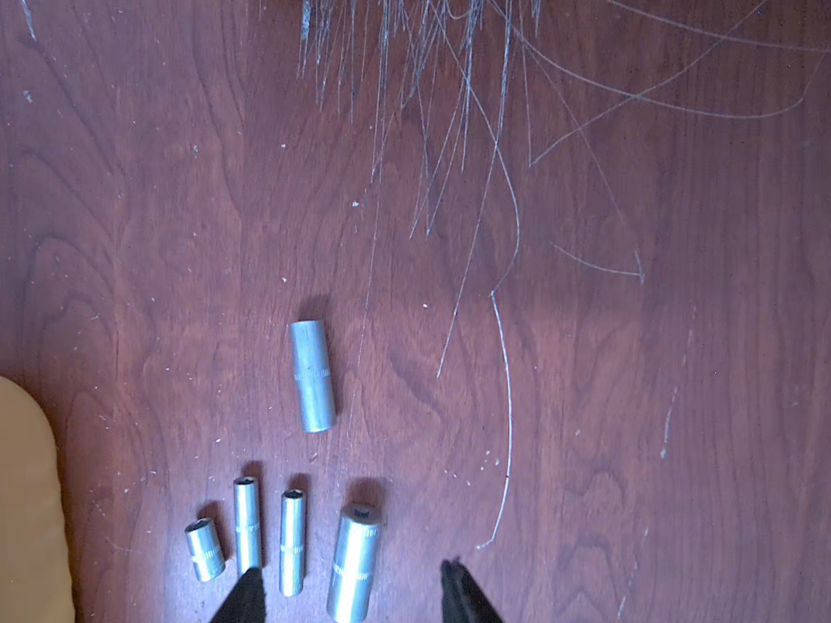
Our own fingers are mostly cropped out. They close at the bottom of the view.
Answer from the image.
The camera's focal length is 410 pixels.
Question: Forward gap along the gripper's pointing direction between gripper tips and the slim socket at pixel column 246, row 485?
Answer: Approx. 3.4 inches.

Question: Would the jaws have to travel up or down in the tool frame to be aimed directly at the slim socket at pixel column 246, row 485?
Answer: Down.

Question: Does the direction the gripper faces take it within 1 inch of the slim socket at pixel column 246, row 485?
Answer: No.

